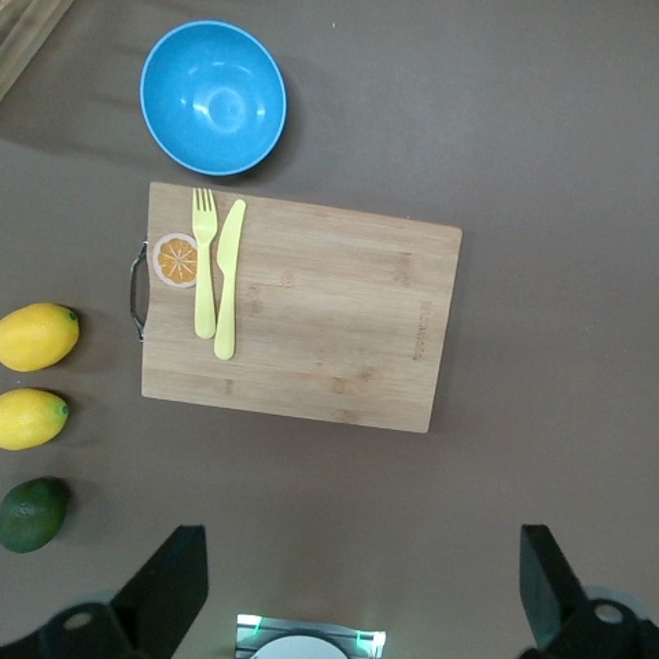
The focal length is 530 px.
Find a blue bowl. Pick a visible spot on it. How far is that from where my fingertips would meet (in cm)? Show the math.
Where the fingertips would meet: pixel (365, 536), depth: about 16.4 cm
Blue bowl: pixel (212, 85), depth: about 53.2 cm
Forward = object depth - fingertip depth = 53.2 - 16.4 = 36.8 cm
Right of the fingertips: about -17.7 cm
Down from the fingertips: about -31.4 cm
Distance = sqrt(forward^2 + right^2 + down^2) = sqrt(36.8^2 + (-17.7)^2 + (-31.4)^2) = 51.5 cm
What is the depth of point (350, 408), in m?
0.615
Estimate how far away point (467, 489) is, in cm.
65.8
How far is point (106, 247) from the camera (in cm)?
57.5
